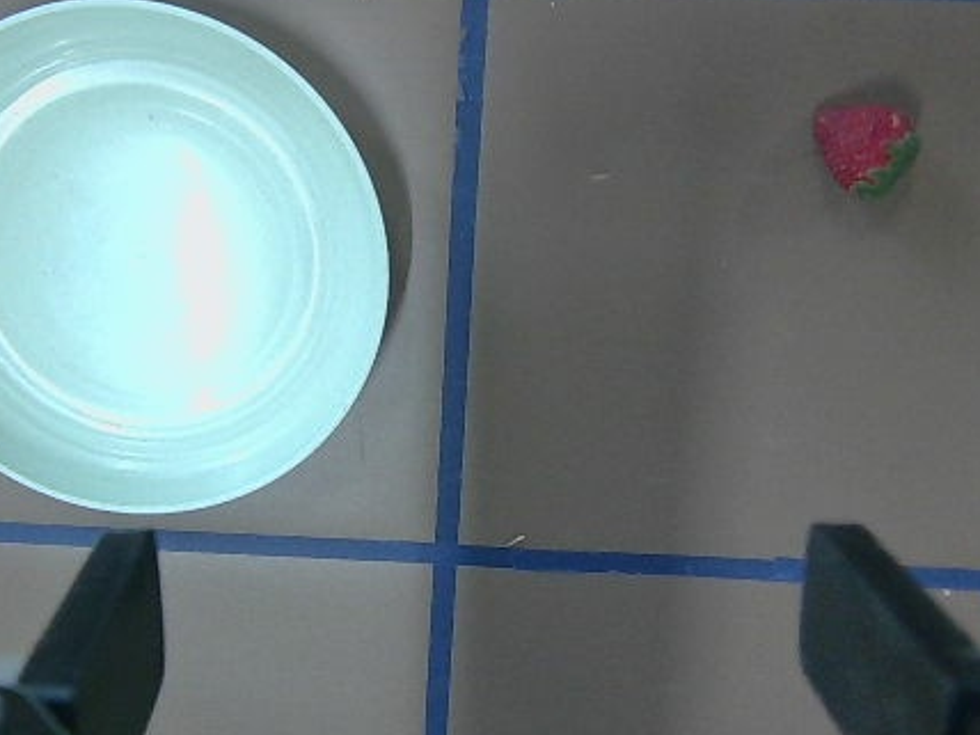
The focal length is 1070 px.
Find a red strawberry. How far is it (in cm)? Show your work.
Location: (871, 145)
Opposite edges: (867, 106), (867, 195)
Span in the image = 195 − 106 = 89 px
True span ≈ 3.2 cm
Distance = focal length × true span / span in the image = 1070 × 3.2 / 89 = 38.5 cm
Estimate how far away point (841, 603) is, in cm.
13.2
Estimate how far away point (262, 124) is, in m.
0.39
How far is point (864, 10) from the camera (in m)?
0.39
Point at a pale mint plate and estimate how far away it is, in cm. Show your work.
Location: (127, 266)
Opposite edges: (125, 1), (125, 509)
Span in the image = 509 − 1 = 508 px
True span ≈ 19.4 cm
Distance = focal length × true span / span in the image = 1070 × 19.4 / 508 = 40.9 cm
